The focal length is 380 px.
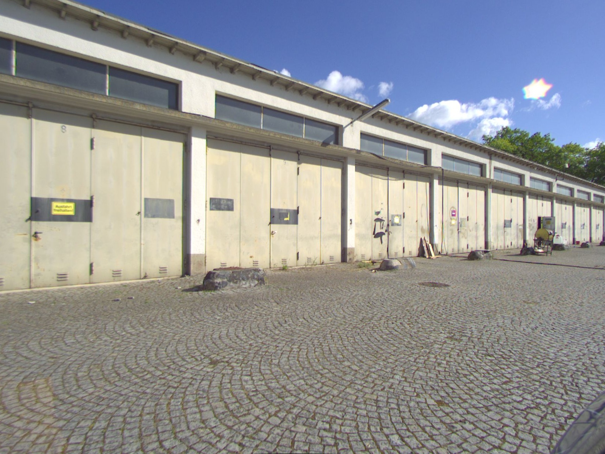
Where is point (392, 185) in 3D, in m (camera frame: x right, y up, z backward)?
(3.70, 1.66, -15.52)

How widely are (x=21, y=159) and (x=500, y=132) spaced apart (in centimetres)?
7123

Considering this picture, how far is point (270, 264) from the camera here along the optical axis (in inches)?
448

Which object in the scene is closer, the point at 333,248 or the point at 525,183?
the point at 333,248

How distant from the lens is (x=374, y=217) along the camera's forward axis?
14.7m

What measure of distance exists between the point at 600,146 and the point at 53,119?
57.6 meters

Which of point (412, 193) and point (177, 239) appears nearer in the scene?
point (177, 239)

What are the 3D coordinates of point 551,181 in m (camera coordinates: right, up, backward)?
(19.14, 3.37, -29.28)

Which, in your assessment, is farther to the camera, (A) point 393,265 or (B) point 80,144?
(A) point 393,265

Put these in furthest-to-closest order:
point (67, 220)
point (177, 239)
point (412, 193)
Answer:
point (412, 193) → point (177, 239) → point (67, 220)

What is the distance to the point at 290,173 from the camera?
1191 centimetres

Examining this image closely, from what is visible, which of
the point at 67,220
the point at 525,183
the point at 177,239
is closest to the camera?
the point at 67,220

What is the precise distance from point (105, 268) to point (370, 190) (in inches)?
381

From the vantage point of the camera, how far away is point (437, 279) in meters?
9.58

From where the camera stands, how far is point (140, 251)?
886 centimetres

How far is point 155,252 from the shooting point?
909 cm

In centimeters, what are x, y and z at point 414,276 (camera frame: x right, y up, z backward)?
(298, -127, -1006)

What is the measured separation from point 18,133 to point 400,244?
43.4ft

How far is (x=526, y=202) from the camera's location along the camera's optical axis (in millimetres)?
25470

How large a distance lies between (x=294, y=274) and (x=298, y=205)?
9.01 feet

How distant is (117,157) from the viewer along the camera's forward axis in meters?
8.47

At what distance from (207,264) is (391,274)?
498 cm

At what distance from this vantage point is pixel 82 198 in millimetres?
8048
